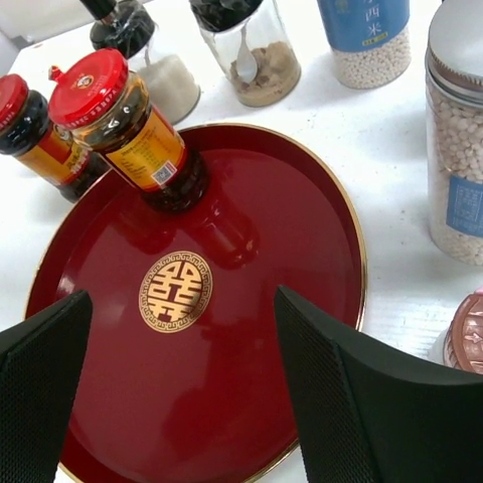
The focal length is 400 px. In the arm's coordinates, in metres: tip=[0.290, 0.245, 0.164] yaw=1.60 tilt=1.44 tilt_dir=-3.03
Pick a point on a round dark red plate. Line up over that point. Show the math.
Round dark red plate: at (183, 399)
Spot straight below the gripper: (295, 373)
Error right in the image ≈ -0.083 m
Error up in the image ≈ -0.009 m
Image right, in the arm's axes = (cos(yaw), sin(yaw)) = (cos(1.60), sin(1.60)) = (-0.029, 1.000)
Image up, in the arm's axes = (-sin(yaw), cos(yaw)) = (-1.000, -0.029)
Move = error right × image right + error up × image up = -0.083 × (-0.029, 1.000) + (-0.009) × (-1.000, -0.029) = (0.011, -0.083) m
Goal = tip + move = (0.290, 0.245) + (0.011, -0.083) = (0.301, 0.162) m
Distance to move = √(0.011² + (-0.083)²) = 0.084 m
Already lined up (within 0.02 m)? 0.084 ≥ 0.02, so no
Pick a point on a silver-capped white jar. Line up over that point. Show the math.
Silver-capped white jar: at (471, 35)
Spot straight below the gripper: (295, 373)
Error right in the image ≈ 0.116 m
Error up in the image ≈ 0.067 m
Image right, in the arm's axes = (cos(yaw), sin(yaw)) = (cos(1.60), sin(1.60)) = (-0.029, 1.000)
Image up, in the arm's axes = (-sin(yaw), cos(yaw)) = (-1.000, -0.029)
Move = error right × image right + error up × image up = 0.116 × (-0.029, 1.000) + 0.067 × (-1.000, -0.029) = (-0.070, 0.114) m
Goal = tip + move = (0.290, 0.245) + (-0.070, 0.114) = (0.220, 0.359) m
Distance to move = √((-0.070)² + 0.114²) = 0.134 m
Already lined up (within 0.02 m)? 0.134 ≥ 0.02, so no
